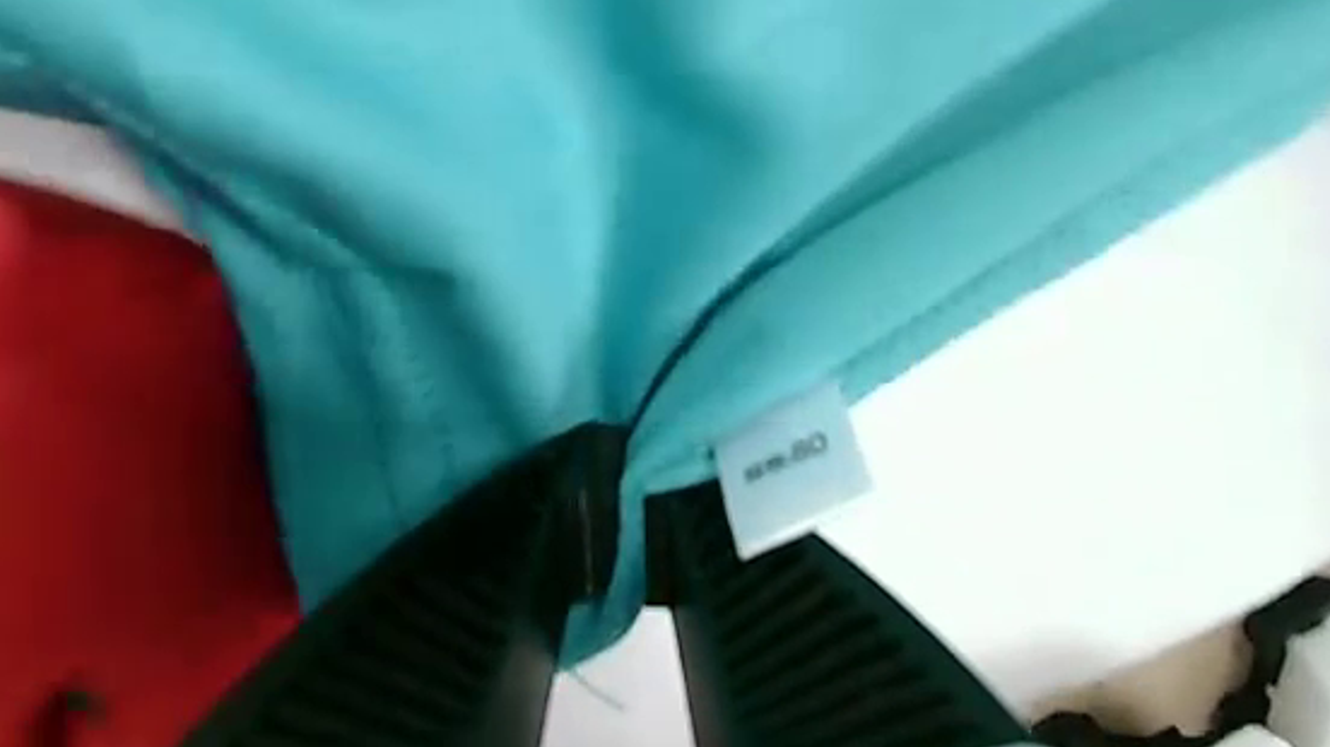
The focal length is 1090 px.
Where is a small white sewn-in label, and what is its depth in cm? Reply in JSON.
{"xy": [781, 463], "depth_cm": 11.5}
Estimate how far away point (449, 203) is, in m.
0.12
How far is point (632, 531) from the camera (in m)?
0.12
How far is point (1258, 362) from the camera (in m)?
0.17
